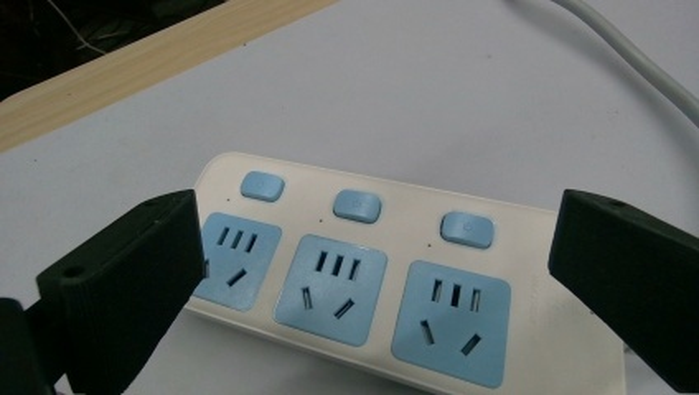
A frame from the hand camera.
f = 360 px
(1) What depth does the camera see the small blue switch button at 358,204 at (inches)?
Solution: ~5.5 in.
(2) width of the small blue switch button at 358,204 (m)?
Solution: ~0.012 m.
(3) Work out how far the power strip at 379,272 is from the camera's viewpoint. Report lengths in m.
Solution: ~0.127 m.
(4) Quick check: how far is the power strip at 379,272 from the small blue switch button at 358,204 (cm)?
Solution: ~2.8 cm.
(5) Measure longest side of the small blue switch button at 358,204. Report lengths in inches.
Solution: ~0.7 in.
